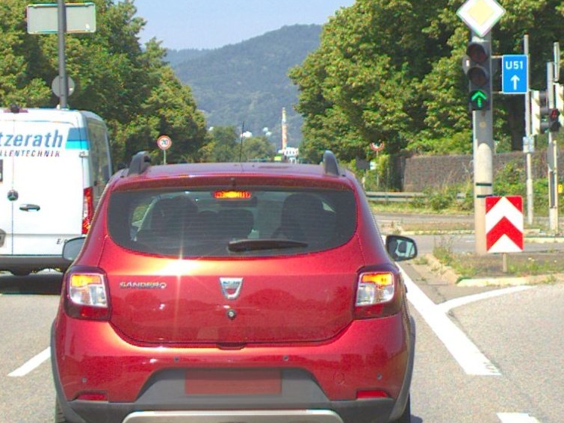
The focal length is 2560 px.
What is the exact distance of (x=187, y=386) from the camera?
38.2ft

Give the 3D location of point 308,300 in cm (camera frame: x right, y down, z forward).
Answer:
(12, 40, 1179)

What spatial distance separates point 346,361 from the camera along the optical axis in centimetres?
1174

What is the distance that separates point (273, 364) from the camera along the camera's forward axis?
12.0m

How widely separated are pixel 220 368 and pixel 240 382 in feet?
0.56

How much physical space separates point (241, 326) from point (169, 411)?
51 cm

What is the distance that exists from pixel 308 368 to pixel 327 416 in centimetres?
24

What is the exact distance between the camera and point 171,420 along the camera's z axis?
38.4ft

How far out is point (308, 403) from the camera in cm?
1176

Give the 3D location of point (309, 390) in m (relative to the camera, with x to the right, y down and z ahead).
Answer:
(0.12, 0.80, 11.53)

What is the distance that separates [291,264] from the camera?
466 inches

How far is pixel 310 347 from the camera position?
11808mm

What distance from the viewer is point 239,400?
1186cm

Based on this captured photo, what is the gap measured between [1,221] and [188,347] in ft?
63.8

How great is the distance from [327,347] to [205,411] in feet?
2.09

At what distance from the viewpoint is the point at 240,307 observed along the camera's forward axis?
11716mm

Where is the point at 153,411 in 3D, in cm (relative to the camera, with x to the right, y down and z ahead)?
(-59, 92, 1182)
